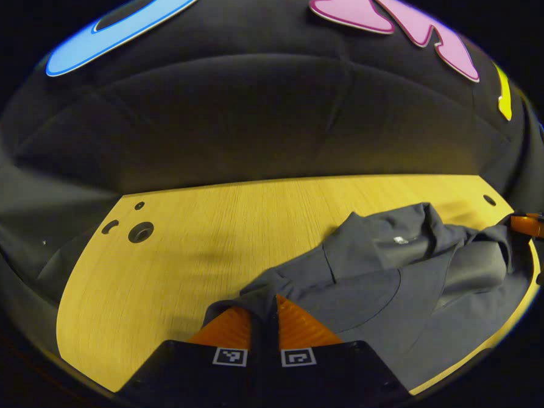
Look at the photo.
Input: How far is point (x=395, y=194) from where the picture was taken? Round it. Tell me briefly.
Output: Around 31 centimetres.
Input: Give me the range from the camera to point (x=103, y=216). Round it. Tell me briefly.
Output: Approximately 32 centimetres.
Input: How far is point (x=127, y=307) from where the picture was taken? Round it. Tell me briefly.
Output: 17 centimetres from the camera.
Input: Along the viewing direction, how far away is point (x=158, y=225)? Round it. Tell me briefly.
Output: Somewhere near 29 centimetres.
Input: How far does the camera sit from point (x=134, y=201)? Round it. Tell me briefly.
Output: 34 centimetres, roughly.
